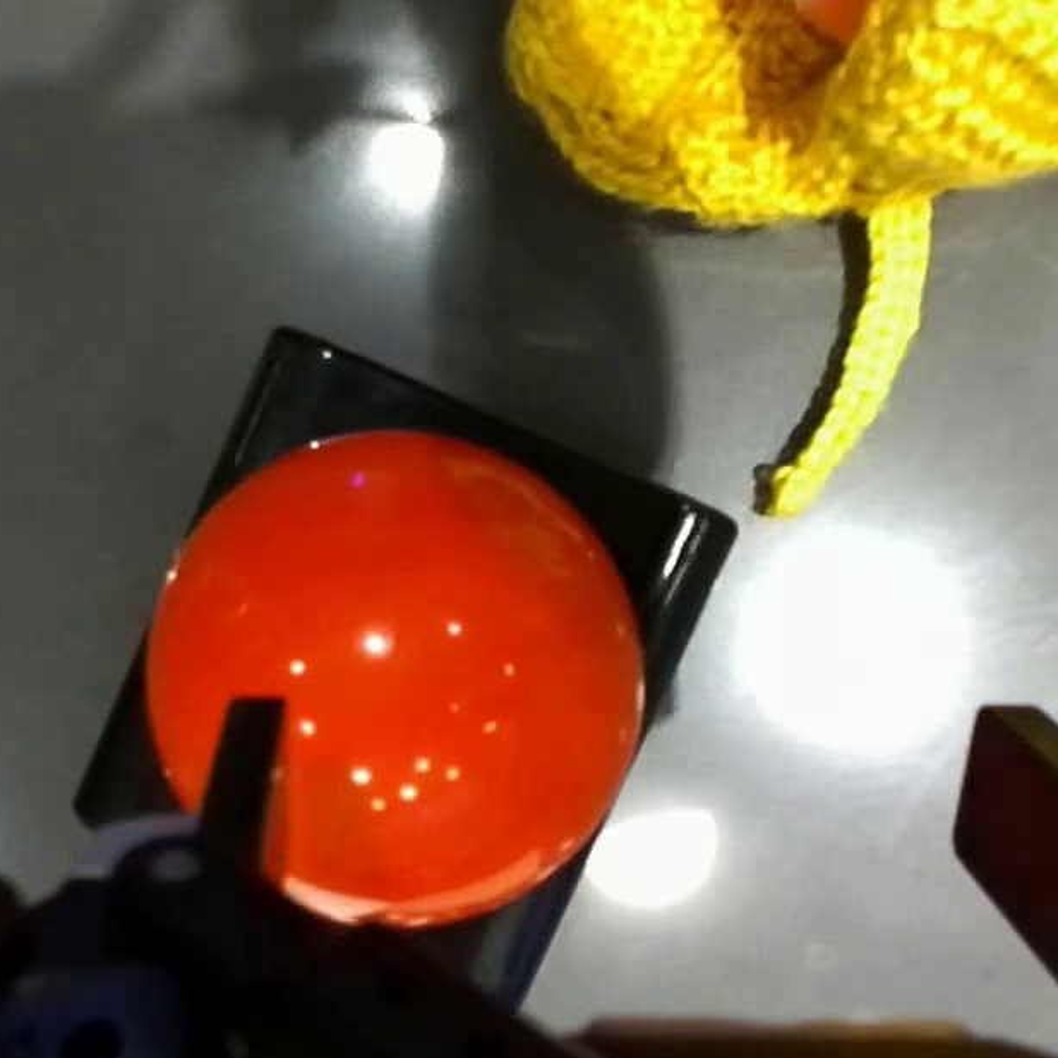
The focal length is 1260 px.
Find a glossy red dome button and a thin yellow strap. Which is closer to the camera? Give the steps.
Glossy red dome button: at (395, 594), depth ≈ 20.4 cm
Thin yellow strap: at (899, 228), depth ≈ 28.2 cm
Depths: 20.4 < 28.2
Closer to the camera: glossy red dome button
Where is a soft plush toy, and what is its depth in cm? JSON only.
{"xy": [738, 122], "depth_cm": 27.0}
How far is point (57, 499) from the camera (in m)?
0.321
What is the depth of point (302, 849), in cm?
21.0
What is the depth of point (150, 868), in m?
0.113
